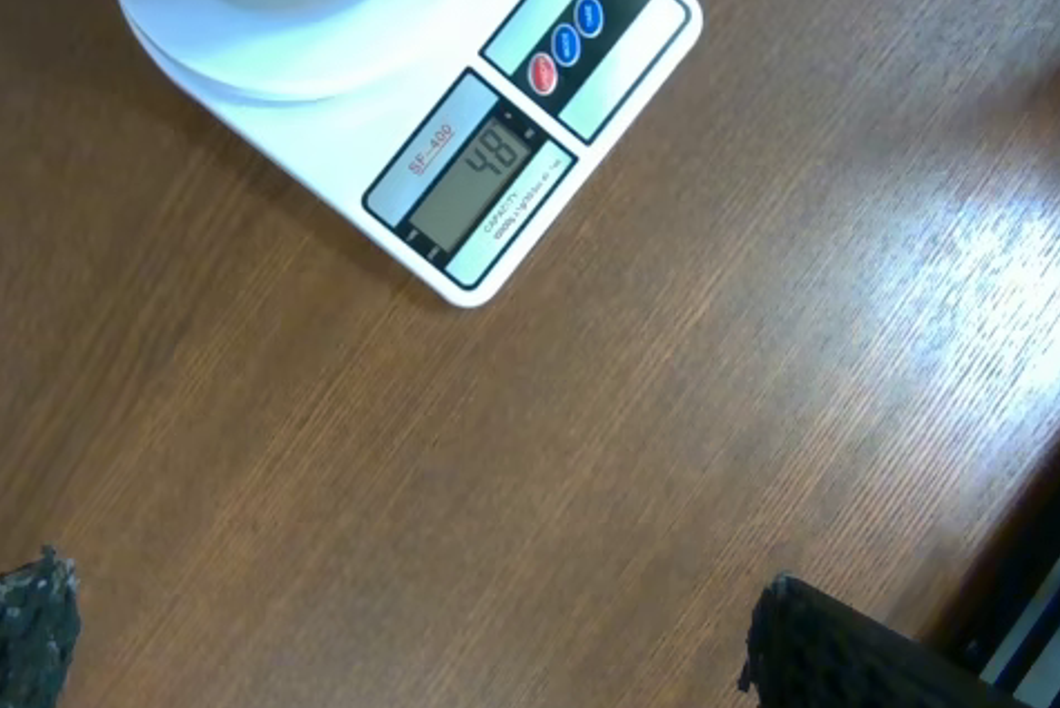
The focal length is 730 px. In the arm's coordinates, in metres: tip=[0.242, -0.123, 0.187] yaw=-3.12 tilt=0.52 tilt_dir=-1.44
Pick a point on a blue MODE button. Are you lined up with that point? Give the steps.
Blue MODE button: at (590, 7)
Where the gripper would land: (451, 470)
Gap right in the image ≈ 0.053 m
Gap up in the image ≈ 0.181 m
Image right, in the arm's axes = (cos(yaw), sin(yaw)) = (cos(-3.12), sin(-3.12)) = (-1.000, -0.022)
Image up, in the arm's axes = (-sin(yaw), cos(yaw)) = (0.022, -1.000)
Move = gap right × image right + gap up × image up = 0.053 × (-1.000, -0.022) + 0.181 × (0.022, -1.000) = (-0.049, -0.182) m
Goal = tip + move = (0.242, -0.123) + (-0.049, -0.182) = (0.193, -0.305) m
Distance to move = √((-0.049)² + (-0.182)²) = 0.188 m
Lined up (within 0.02 m)? 0.188 ≥ 0.02, so no
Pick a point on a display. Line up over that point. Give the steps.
Display: at (496, 152)
Where the gripper would land: (451, 470)
Gap right in the image ≈ 0.017 m
Gap up in the image ≈ 0.124 m
Image right, in the arm's axes = (cos(yaw), sin(yaw)) = (cos(-3.12), sin(-3.12)) = (-1.000, -0.022)
Image up, in the arm's axes = (-sin(yaw), cos(yaw)) = (0.022, -1.000)
Move = gap right × image right + gap up × image up = 0.017 × (-1.000, -0.022) + 0.124 × (0.022, -1.000) = (-0.014, -0.124) m
Goal = tip + move = (0.242, -0.123) + (-0.014, -0.124) = (0.228, -0.247) m
Distance to move = √((-0.014)² + (-0.124)²) = 0.125 m
Lined up already (within 0.02 m)? 0.125 ≥ 0.02, so no
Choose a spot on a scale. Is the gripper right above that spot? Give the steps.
Scale: at (436, 77)
Where the gripper would land: (451, 470)
Gap right in the image ≈ -0.007 m
Gap up in the image ≈ 0.152 m
Image right, in the arm's axes = (cos(yaw), sin(yaw)) = (cos(-3.12), sin(-3.12)) = (-1.000, -0.022)
Image up, in the arm's axes = (-sin(yaw), cos(yaw)) = (0.022, -1.000)
Move = gap right × image right + gap up × image up = -0.007 × (-1.000, -0.022) + 0.152 × (0.022, -1.000) = (0.010, -0.152) m
Goal = tip + move = (0.242, -0.123) + (0.010, -0.152) = (0.252, -0.275) m
Distance to move = √(0.010² + (-0.152)²) = 0.152 m
Lined up (within 0.02 m)? 0.152 ≥ 0.02, so no
